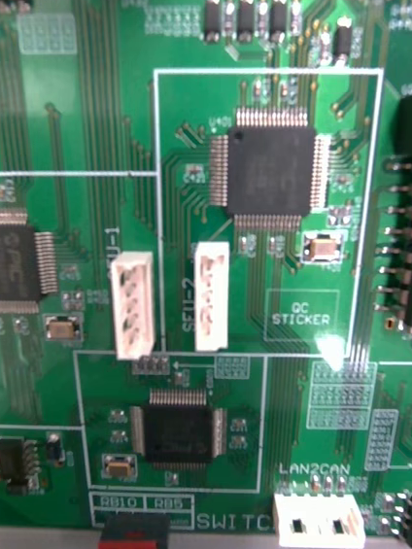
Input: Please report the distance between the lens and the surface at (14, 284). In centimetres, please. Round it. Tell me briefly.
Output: The surface at (14, 284) has a depth from the camera of 5 centimetres.
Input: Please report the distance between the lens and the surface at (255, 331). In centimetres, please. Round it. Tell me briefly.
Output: The surface at (255, 331) has a depth from the camera of 5 centimetres.
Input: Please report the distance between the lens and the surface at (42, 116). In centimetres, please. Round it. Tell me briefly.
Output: The surface at (42, 116) has a depth from the camera of 4 centimetres.
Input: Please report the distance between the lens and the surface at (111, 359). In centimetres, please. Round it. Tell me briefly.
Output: The surface at (111, 359) has a depth from the camera of 5 centimetres.
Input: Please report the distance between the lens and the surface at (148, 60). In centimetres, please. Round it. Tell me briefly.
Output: The surface at (148, 60) has a depth from the camera of 4 centimetres.
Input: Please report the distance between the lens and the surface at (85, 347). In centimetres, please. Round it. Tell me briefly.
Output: The surface at (85, 347) has a depth from the camera of 5 centimetres.
